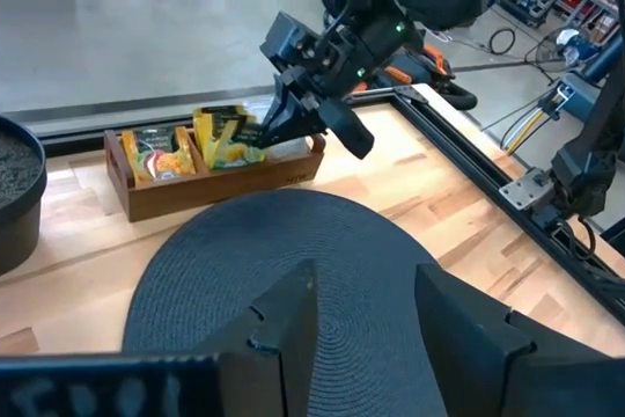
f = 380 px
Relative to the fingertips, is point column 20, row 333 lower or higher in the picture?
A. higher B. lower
B. lower
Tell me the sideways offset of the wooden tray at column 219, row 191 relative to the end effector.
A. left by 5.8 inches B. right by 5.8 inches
A. left by 5.8 inches
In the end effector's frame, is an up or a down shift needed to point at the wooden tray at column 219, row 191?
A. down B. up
A. down
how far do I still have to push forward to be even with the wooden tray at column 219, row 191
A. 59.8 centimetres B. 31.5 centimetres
B. 31.5 centimetres
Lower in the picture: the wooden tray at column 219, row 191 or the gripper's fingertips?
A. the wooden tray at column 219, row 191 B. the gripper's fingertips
B. the gripper's fingertips
